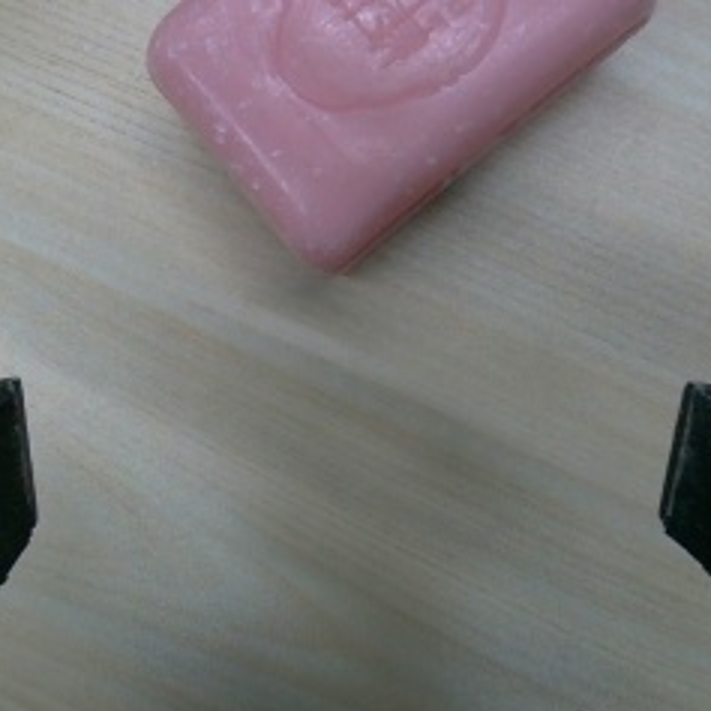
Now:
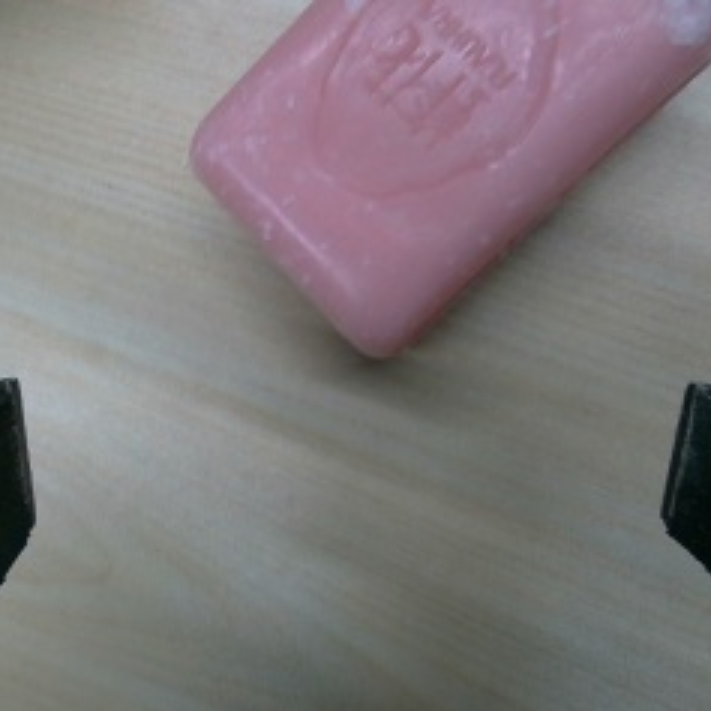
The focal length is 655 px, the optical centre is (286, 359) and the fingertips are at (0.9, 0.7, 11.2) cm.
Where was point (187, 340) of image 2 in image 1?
[125, 254]
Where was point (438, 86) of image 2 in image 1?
[400, 7]
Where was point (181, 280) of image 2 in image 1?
[125, 193]
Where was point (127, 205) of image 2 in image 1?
[73, 111]
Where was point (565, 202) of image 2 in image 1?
[504, 145]
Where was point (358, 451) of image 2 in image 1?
[290, 375]
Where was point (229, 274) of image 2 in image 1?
[174, 191]
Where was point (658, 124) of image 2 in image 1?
[593, 83]
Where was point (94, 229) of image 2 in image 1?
[36, 133]
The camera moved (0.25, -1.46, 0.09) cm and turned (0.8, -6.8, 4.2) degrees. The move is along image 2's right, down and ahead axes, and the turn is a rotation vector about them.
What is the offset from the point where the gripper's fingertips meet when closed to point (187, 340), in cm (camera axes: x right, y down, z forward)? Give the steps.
In image 1: (125, 254)
Lens distortion: small
With the camera's turn undone = (125, 254) rotated by (-0.8, 6.8, -4.2) degrees = (199, 275)
Shift in y = 275 − 340 = -65 px
Pixels from centre = 275 − 359 = -84 px
Depth = (focal length × move down − pixels from centre × move ahead) ÷ shift = (655 × (-1.46) − (-84) × 0.09) ÷ (-65) = (-956.3 − (-7.56)) ÷ (-65) = -948.74 ÷ (-65) = 14.6 cm
Right of the camera = (x − centre x) × depth ÷ focal length = (187 − 286) × 14.6 ÷ 655 = -2.2 cm
Down from the camera = (y − centre y) × depth ÷ focal length = (340 − 359) × 14.6 ÷ 655 = -0.4 cm
Offset = (right, down, depth) − fingertips = (-2.2, -0.4, 14.6) − (0.9, 0.7, 11.2) = (-3.1, -1.1, 3.4) cm
Would closing now pinch that exact spot? no
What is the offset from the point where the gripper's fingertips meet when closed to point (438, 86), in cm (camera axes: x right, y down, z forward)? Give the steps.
In image 1: (400, 7)
Lens distortion: small
With the camera's turn undone = (400, 7) rotated by (-0.8, 6.8, -4.2) degrees = (454, -1)
Shift in y = -1 − 86 = -87 px
Pixels from centre = -1 − 359 = -360 px
Depth = (focal length × move down − pixels from centre × move ahead) ÷ shift = (655 × (-1.46) − (-360) × 0.09) ÷ (-87) = (-956.3 − (-32.4)) ÷ (-87) = -923.9 ÷ (-87) = 10.6 cm
Right of the camera = (x − centre x) × depth ÷ focal length = (438 − 286) × 10.6 ÷ 655 = 2.5 cm
Down from the camera = (y − centre y) × depth ÷ focal length = (86 − 359) × 10.6 ÷ 655 = -4.4 cm
Offset = (right, down, depth) − fingertips = (2.5, -4.4, 10.6) − (0.9, 0.7, 11.2) = (1.6, -5.1, -0.6) cm
Would closing now pinch that exact spot? no
